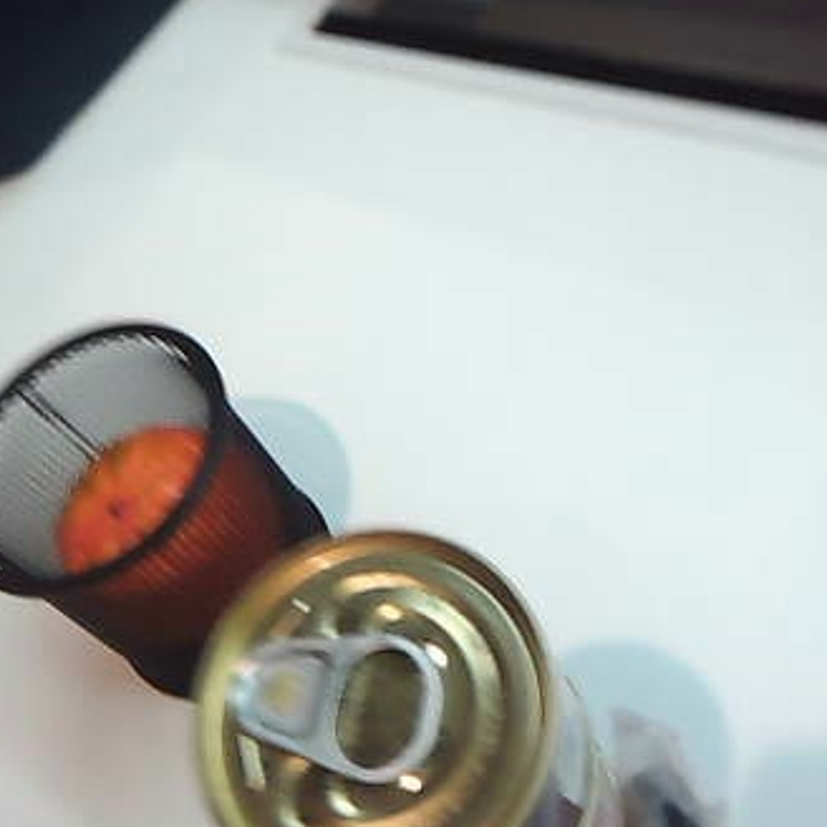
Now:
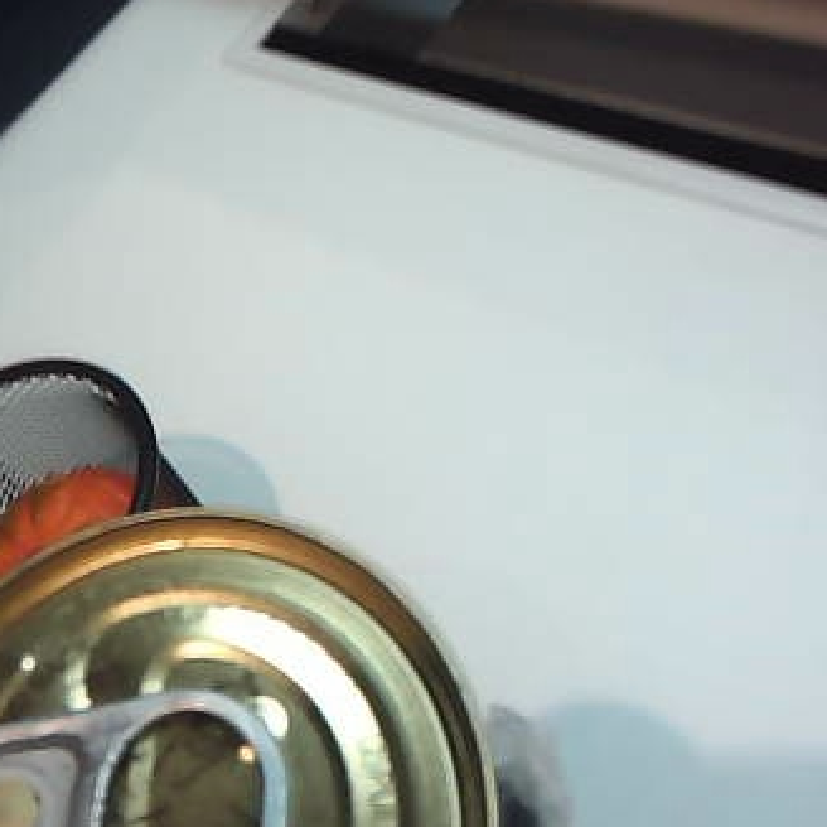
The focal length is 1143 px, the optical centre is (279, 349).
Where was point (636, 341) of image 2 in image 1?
[689, 290]
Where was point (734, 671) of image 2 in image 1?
[796, 598]
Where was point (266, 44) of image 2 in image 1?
[320, 29]
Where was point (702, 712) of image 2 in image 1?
[764, 637]
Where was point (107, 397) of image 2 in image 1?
[179, 356]
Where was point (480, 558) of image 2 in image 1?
[541, 503]
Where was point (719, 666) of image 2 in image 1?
[780, 594]
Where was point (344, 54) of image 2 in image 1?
[392, 35]
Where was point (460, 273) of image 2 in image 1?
[513, 236]
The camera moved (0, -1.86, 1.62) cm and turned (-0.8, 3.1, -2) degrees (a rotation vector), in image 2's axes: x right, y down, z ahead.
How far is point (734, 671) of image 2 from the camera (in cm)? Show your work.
Same point in image 1: (796, 598)
Lens distortion: small
Without the rotation = (796, 598) rotated by (0.8, -3.1, 2) degrees = (713, 592)
Shift in y = 592 − 671 = -79 px
Pixels from centre = 592 − 349 = 243 px
Depth = (focal length × move down − pixels from centre × move ahead) ÷ shift = (1143 × (-1.86) − 243 × 1.62) ÷ (-79) = (-2125.98 − 393.66) ÷ (-79) = -2519.64 ÷ (-79) = 31.9 cm
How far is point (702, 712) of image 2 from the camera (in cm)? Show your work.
Same point in image 1: (764, 637)
Lens distortion: small
Without the rotation = (764, 637) rotated by (0.8, -3.1, 2) degrees = (681, 630)
Shift in y = 630 − 712 = -82 px
Pixels from centre = 630 − 349 = 281 px
Depth = (focal length × move down − pixels from centre × move ahead) ÷ shift = (1143 × (-1.86) − 281 × 1.62) ÷ (-82) = (-2125.98 − 455.22) ÷ (-82) = -2581.2 ÷ (-82) = 31.5 cm
